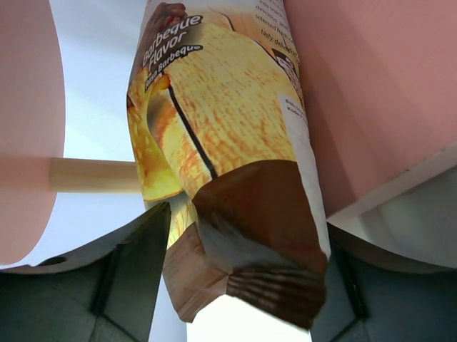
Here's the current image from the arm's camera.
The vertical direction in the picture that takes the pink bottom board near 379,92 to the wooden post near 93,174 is down.
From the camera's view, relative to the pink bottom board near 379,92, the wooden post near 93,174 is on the left.
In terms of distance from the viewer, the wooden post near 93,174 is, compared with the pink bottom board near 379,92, farther.
